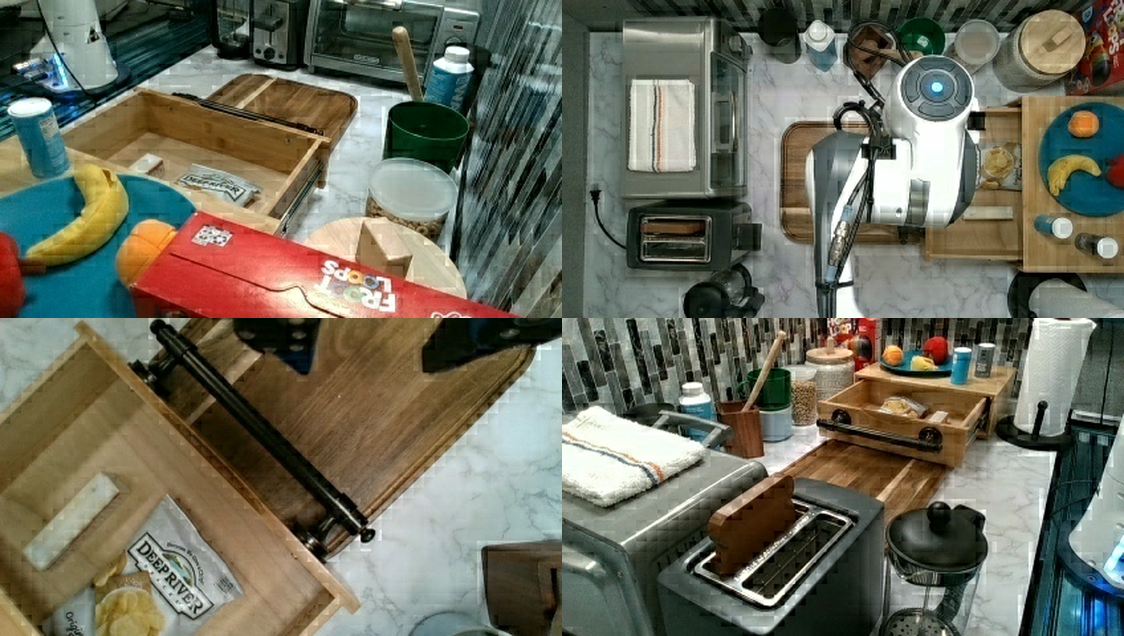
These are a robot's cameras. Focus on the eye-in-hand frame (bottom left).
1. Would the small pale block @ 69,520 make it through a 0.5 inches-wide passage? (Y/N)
N
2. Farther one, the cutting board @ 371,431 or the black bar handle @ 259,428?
cutting board
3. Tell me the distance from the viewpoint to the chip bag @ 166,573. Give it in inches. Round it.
16
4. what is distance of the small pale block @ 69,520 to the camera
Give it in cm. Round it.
42
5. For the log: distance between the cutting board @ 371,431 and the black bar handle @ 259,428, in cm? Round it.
14
